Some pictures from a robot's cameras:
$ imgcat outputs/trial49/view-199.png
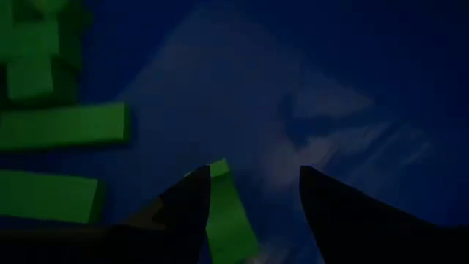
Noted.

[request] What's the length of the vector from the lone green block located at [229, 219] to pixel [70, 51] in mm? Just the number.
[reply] 179
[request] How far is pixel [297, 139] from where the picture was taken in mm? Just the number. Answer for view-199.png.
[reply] 189
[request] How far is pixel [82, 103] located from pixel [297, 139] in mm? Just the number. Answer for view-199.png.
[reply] 176
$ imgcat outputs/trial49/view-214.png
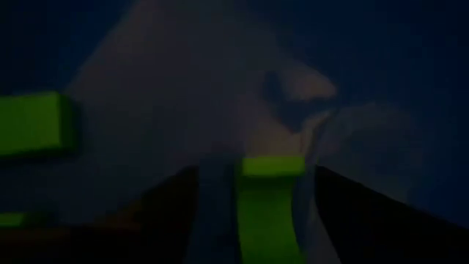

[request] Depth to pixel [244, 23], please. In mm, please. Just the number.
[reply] 153
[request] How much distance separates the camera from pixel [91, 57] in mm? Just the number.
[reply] 136
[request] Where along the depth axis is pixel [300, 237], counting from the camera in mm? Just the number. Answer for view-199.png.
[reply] 170
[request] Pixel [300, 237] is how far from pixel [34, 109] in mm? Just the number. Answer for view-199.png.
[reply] 218
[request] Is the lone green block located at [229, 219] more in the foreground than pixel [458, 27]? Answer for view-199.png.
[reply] Yes
